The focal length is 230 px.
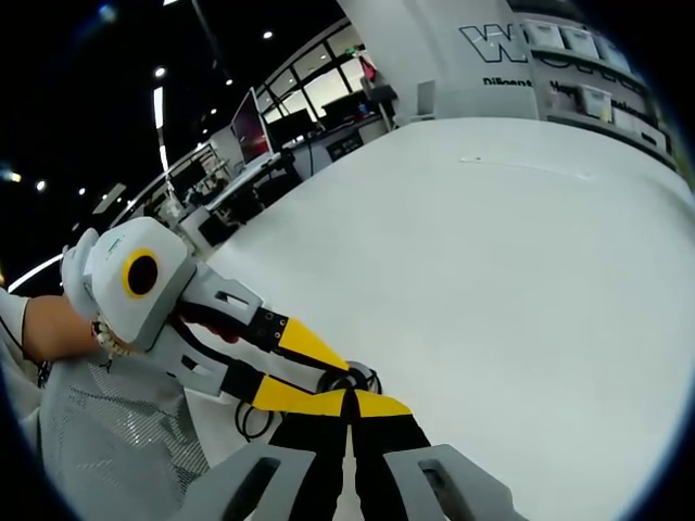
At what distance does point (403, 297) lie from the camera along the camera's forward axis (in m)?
0.193

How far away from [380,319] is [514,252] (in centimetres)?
14.2

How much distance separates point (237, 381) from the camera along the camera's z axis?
11.2 cm

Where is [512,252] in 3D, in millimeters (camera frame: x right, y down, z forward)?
(153, -23, 177)

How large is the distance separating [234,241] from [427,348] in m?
0.507

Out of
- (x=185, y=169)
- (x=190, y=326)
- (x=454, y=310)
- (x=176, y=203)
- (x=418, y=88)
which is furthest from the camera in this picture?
(x=176, y=203)

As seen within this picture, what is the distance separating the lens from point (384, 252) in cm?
24.9

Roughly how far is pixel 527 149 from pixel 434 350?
490mm

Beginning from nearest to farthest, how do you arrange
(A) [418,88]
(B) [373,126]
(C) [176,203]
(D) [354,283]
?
(D) [354,283] < (A) [418,88] < (B) [373,126] < (C) [176,203]

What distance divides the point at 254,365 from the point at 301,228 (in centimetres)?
25.0

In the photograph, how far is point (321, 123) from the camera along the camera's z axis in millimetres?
2201

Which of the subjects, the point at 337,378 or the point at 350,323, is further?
the point at 350,323

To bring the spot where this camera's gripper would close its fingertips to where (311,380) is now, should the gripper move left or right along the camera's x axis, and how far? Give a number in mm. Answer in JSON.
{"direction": "left", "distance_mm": 35}

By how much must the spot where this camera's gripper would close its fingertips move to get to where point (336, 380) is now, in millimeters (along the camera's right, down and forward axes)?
(-13, 5, 12)

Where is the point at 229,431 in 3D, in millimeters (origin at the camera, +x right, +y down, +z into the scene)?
(-108, 139, 151)

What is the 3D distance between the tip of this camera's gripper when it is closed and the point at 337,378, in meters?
0.019

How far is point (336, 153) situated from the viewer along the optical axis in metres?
1.950

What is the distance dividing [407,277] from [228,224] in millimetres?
4058

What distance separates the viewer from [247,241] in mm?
462

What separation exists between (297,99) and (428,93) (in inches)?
115.56

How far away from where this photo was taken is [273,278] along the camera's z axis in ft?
0.986

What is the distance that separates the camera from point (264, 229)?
0.465m

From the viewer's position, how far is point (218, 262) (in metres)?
0.451

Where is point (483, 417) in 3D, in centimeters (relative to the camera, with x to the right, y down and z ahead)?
(7.9, 8.4, 10.1)

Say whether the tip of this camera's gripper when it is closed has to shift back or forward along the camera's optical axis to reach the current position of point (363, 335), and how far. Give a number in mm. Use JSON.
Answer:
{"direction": "forward", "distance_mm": 56}

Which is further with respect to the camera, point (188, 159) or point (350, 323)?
point (188, 159)
